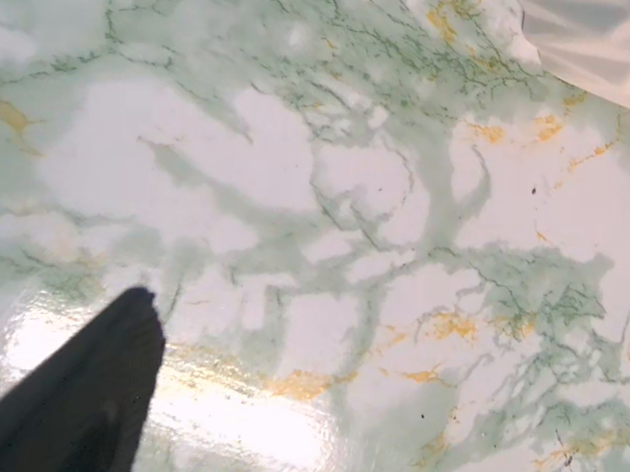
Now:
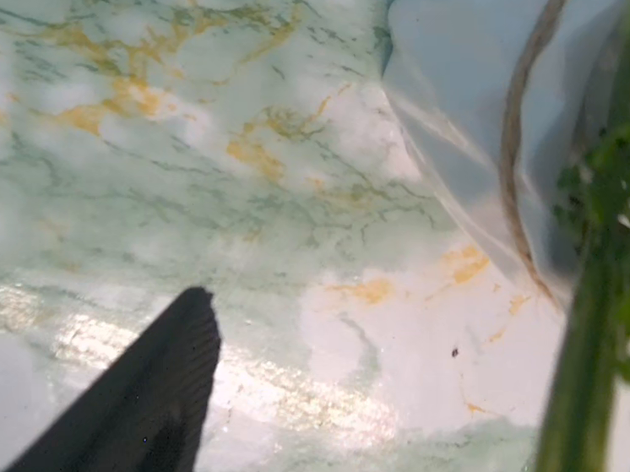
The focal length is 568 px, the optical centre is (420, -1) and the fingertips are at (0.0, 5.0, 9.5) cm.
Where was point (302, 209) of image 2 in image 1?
[461, 66]
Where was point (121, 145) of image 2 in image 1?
[373, 0]
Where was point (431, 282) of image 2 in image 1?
[526, 135]
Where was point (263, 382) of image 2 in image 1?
[424, 184]
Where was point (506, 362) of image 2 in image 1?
[562, 207]
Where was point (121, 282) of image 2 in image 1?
[360, 92]
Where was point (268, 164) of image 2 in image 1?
[447, 30]
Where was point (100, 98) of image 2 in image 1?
out of view
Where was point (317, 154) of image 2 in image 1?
[474, 30]
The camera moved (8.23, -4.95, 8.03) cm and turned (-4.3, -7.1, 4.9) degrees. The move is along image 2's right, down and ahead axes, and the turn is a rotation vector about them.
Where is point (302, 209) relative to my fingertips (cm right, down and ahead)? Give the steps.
In image 1: (461, 66)
Lens distortion: small
With the camera's turn undone = (461, 66) rotated by (4.3, 7.1, -4.9) degrees = (536, 17)
Disparity in x = 536 − 302 = 234 px
Pixels from centre = 536 − 420 = 116 px
Depth = (focal length × move right − pixels from centre × move ahead) / disparity = (568 × 8.23 − 116 × 8.03) / 234 = (4674.64 − 931.48) / 234 = 3743.16 / 234 = 16.0 cm
Right of the camera ≈ -3.3 cm
Down from the camera ≈ 5.6 cm
From the fingertips = (right, down, depth) − fingertips = (-3.3, 5.6, 16.0) − (0.0, 5.0, 9.5) = (-3.3, 0.6, 6.5) cm
Between the fingers? no
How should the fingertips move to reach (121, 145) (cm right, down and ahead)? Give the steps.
In image 1: (373, 0)
Lens distortion: small
With the camera's turn undone = (373, 0) rotated by (4.3, 7.1, -4.9) degrees = (442, -42)
Disparity in x = 442 − 121 = 321 px
Pixels from centre = 442 − 420 = 22 px
Depth = (focal length × move right − pixels from centre × move ahead) / disparity = (568 × 8.23 − 22 × 8.03) / 321 = (4674.64 − 176.66) / 321 = 4497.98 / 321 = 14.0 cm
Right of the camera ≈ -7.4 cm
Down from the camera ≈ 3.4 cm
From the fingertips = (right, down, depth) − fingertips = (-7.4, 3.4, 14.0) − (0.0, 5.0, 9.5) = (-7.4, -1.6, 4.5) cm
Between the fingers? no
